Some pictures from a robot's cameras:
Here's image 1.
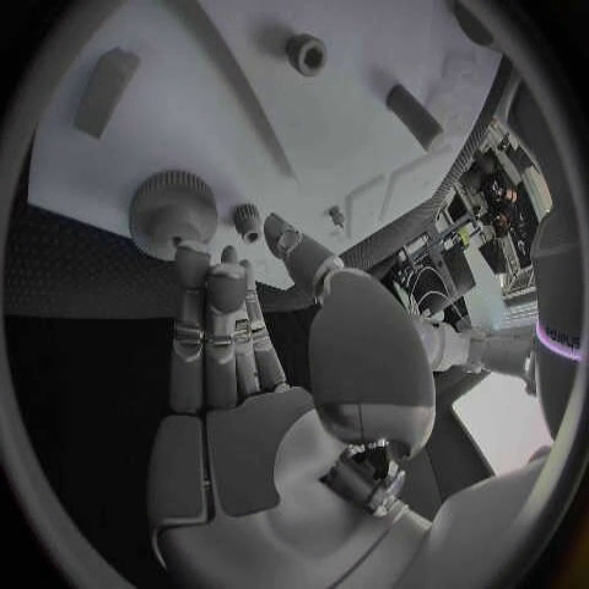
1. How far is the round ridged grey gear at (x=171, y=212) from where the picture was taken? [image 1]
7.4 centimetres
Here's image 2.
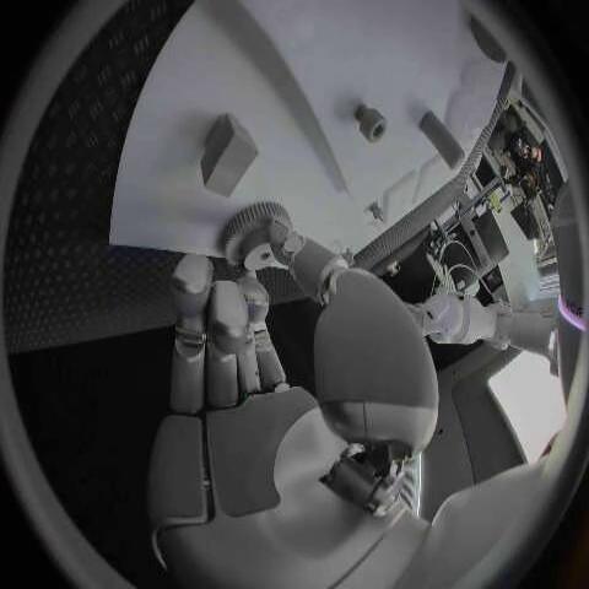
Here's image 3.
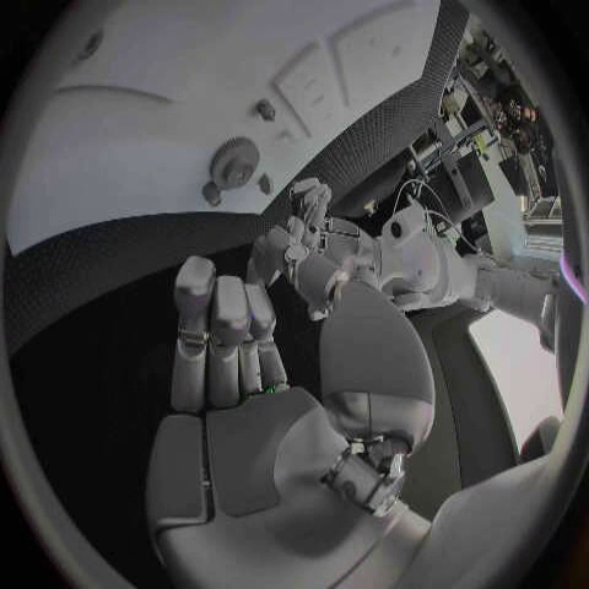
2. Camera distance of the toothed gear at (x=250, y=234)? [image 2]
11.4 centimetres
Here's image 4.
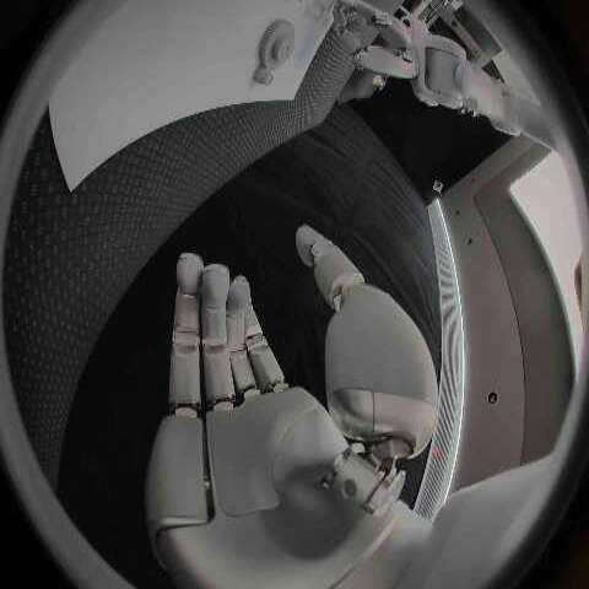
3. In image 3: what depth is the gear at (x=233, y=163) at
14.9 centimetres
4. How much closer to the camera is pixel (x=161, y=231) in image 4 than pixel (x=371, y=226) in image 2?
6.6 centimetres
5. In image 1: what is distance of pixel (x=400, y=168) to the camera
15.0 centimetres
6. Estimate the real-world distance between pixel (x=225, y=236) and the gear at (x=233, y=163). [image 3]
19.1 centimetres
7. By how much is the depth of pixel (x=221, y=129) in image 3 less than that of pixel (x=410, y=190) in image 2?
6.6 centimetres
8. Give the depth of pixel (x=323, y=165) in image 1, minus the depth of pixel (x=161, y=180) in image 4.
-3.1 centimetres
